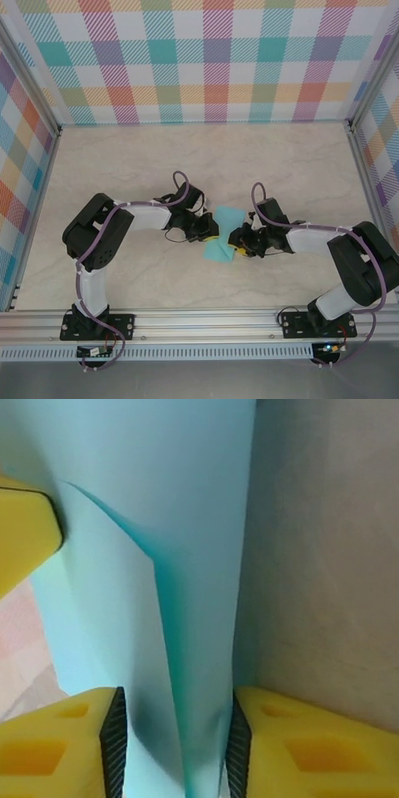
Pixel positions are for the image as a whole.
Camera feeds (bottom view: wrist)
I need the distance from the fingertips to the paper at <139, 400>. Round it. Write numbers in words.
six centimetres
